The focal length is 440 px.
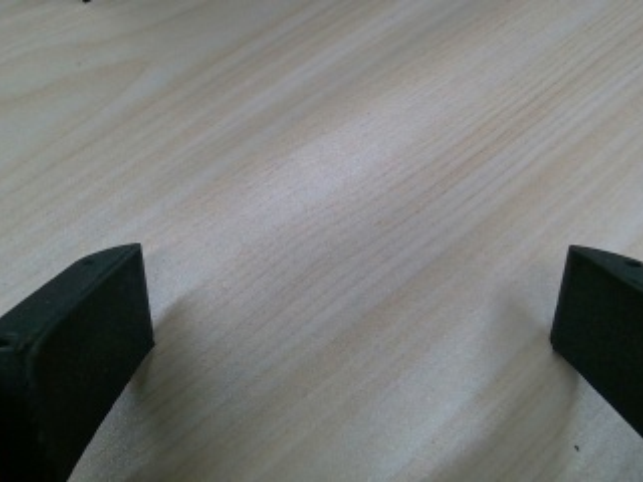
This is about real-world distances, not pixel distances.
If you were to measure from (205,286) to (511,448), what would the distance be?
102mm

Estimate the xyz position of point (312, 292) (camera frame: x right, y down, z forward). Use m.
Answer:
(-0.003, 0.016, 0.140)

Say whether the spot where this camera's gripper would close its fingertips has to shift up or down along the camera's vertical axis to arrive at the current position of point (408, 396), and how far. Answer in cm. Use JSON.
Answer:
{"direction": "down", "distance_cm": 3.8}

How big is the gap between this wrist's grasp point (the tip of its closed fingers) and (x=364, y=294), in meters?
0.029

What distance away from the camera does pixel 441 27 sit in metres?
0.192

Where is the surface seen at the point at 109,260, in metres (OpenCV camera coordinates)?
(-0.043, 0.004, 0.087)

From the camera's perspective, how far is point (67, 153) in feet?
0.537

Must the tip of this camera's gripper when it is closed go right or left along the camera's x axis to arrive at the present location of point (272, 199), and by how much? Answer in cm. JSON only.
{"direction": "left", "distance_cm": 2.5}

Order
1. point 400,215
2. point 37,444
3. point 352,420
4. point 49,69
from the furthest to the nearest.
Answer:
1. point 49,69
2. point 400,215
3. point 352,420
4. point 37,444

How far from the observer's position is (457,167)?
0.162m

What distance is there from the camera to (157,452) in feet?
0.389

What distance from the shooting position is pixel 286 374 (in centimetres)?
12.9

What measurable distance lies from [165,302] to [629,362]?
4.78 inches

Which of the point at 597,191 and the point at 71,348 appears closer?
the point at 71,348

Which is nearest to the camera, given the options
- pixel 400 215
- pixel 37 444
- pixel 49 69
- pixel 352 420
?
pixel 37 444

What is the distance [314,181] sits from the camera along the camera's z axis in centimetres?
15.9

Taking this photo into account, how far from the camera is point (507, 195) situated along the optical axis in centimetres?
15.7

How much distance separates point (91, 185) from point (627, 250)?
18.9cm

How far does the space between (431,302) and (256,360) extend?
0.057 meters

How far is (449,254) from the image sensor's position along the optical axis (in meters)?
0.147

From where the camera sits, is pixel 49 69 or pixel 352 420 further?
pixel 49 69

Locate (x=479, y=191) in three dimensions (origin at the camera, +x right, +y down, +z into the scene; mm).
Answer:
(56, -18, 158)

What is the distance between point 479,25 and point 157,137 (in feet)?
0.480

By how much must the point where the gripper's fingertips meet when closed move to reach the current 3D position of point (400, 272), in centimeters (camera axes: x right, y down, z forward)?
(1.9, 0.3, 3.0)

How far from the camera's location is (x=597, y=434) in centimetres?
12.3

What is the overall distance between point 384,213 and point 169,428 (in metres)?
0.095
